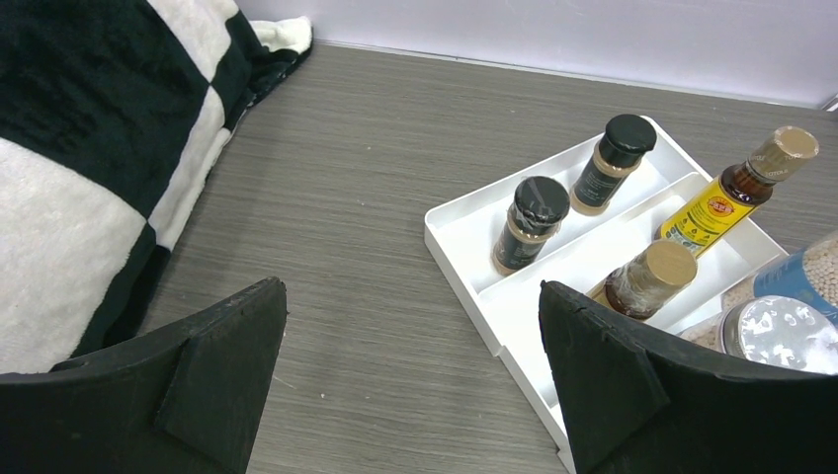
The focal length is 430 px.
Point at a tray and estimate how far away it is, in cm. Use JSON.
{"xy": [598, 242], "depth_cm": 41.3}
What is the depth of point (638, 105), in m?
0.50
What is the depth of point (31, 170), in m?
0.24
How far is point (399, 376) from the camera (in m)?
0.36
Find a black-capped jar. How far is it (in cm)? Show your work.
Pixel: (540, 207)
Edge pixels: (505, 218), (552, 236)
Size in pixels = sqrt((552 - 505)^2 + (236 - 218)^2) = 50 px
Real size: about 3.7 cm
Depth = focal length * real size / size in pixels = 430 * 3.7 / 50 = 31.8 cm
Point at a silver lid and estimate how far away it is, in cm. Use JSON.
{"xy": [778, 333], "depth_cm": 22.0}
